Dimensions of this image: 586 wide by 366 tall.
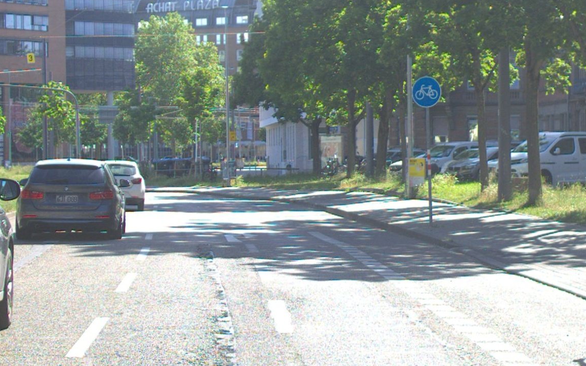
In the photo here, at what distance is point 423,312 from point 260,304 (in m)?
1.64

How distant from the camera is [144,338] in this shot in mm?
14252

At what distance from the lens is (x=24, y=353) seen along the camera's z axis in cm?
1324

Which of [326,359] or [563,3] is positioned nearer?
[326,359]

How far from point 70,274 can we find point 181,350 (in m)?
7.99

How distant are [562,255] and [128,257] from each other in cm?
619

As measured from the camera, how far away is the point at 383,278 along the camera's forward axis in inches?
826

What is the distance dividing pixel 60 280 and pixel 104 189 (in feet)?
28.8

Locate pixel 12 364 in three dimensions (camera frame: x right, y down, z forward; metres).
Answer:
(-2.03, 1.30, 12.65)

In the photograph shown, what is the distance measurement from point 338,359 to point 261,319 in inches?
116

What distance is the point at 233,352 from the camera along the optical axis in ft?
44.6

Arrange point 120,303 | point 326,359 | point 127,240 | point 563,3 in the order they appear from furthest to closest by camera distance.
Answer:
point 563,3, point 127,240, point 120,303, point 326,359

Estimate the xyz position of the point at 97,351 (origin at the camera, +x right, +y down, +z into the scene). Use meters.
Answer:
(-1.49, 1.28, 13.31)

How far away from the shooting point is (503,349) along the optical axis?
13.8 meters

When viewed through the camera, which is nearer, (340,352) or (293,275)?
(340,352)

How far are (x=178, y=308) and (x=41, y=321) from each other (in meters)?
1.74

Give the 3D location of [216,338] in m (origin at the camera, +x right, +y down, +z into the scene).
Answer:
(-0.63, 1.27, 14.44)

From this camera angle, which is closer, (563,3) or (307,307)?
(307,307)

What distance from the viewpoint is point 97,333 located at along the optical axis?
14.7m

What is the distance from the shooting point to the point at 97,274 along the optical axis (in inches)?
836

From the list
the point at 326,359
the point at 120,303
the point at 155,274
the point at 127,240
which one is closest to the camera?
the point at 326,359

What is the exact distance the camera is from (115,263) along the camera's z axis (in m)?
23.2

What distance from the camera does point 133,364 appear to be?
12.7 meters
